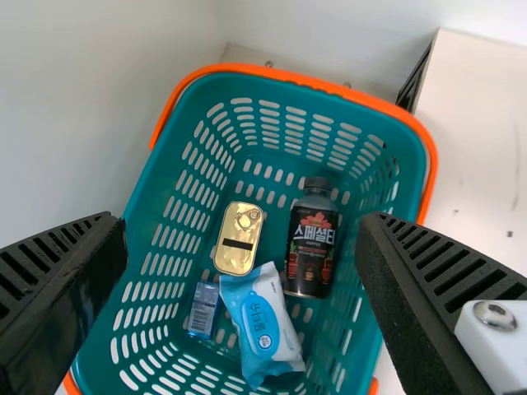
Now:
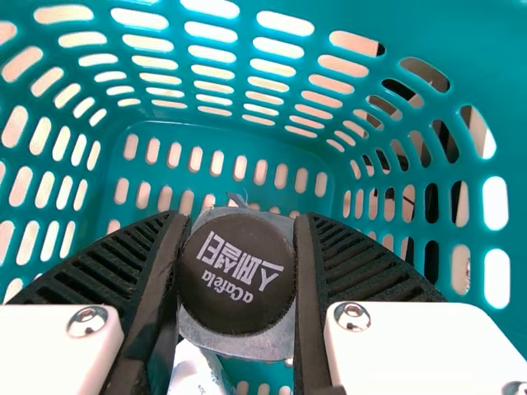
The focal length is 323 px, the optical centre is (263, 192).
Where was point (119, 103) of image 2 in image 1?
[248, 143]
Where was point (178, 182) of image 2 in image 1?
[268, 186]
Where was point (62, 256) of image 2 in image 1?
[211, 209]
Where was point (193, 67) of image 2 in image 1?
[286, 131]
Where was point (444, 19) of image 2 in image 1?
[375, 123]
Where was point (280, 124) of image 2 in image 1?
[324, 161]
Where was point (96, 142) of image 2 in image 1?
[233, 160]
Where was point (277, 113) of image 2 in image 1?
[323, 155]
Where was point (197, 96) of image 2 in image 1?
[285, 143]
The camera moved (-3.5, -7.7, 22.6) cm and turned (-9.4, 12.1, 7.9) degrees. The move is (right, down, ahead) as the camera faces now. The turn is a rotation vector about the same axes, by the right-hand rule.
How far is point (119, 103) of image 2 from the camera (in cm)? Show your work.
Match in image 1: (248, 143)
Lens distortion: small
With the camera's turn undone = (248, 143) rotated by (9.4, -12.1, -7.9) degrees = (165, 92)
Shift in x = 165 - 119 = 46 px
Pixels from centre = 165 - 263 = -98 px
Depth = (focal length * move right - pixels from centre * move ahead) / shift = (323 * (-3.5) - (-98) * 22.6) / 46 = (-1130.5 - (-2214.8)) / 46 = 1084.3 / 46 = 23.6 cm
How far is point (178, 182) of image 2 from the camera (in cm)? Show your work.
Match in image 1: (268, 186)
Lens distortion: small
With the camera's turn undone = (268, 186) rotated by (9.4, -12.1, -7.9) degrees = (194, 136)
Shift in y = 136 - 182 = -46 px
Pixels from centre = 136 - 192 = -56 px
Depth = (focal length * move down - pixels from centre * move ahead) / shift = (323 * (-7.7) - (-56) * 22.6) / (-46) = (-2487.1 - (-1265.6)) / (-46) = -1221.5 / (-46) = 26.6 cm
